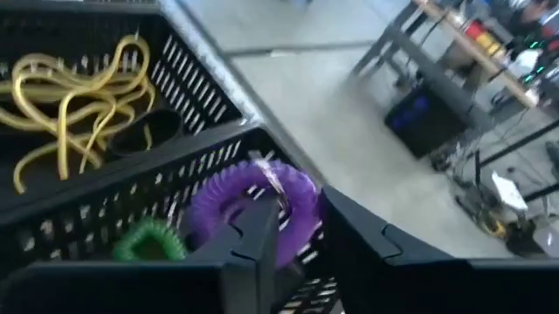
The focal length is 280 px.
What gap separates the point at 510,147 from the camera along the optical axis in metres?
2.589

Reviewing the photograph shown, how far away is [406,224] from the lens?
1.934 meters

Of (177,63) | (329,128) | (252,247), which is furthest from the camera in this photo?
(329,128)

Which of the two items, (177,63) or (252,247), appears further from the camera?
(177,63)

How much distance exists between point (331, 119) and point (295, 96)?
33.5cm

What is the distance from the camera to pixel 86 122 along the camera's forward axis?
191 mm

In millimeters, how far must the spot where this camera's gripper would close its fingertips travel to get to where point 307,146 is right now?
1805

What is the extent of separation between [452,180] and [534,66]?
1090mm

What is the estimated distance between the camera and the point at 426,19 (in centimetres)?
277.8

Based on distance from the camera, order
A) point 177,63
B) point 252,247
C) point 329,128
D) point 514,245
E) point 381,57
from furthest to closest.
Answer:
point 381,57 → point 514,245 → point 329,128 → point 177,63 → point 252,247

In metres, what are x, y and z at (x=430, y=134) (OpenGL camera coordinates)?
(1.281, 0.188, -2.398)

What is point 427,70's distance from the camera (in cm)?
255.8

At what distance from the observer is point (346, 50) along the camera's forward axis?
10.266 feet

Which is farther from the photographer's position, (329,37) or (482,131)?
(329,37)

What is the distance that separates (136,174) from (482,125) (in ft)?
9.092

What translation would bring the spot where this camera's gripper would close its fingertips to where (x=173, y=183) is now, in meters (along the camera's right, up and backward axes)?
(-0.070, 0.003, -0.053)

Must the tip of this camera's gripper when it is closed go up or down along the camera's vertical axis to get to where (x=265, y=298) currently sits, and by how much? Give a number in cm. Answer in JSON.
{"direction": "down", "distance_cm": 2.0}

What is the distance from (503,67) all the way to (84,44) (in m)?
2.844

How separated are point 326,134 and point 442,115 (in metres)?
1.025

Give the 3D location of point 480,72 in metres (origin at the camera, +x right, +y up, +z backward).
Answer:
(1.916, 0.798, -2.672)

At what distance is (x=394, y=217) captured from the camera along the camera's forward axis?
1.916 m

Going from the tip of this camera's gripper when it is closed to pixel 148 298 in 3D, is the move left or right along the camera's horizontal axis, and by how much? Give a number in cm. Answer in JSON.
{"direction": "left", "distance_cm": 2.7}

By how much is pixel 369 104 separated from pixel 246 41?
1264 millimetres

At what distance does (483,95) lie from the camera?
2.611 m

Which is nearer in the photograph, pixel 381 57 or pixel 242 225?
pixel 242 225

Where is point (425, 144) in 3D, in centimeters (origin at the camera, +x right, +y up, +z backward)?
(126.8, 10.9, -244.6)

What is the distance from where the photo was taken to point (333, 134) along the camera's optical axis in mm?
2119
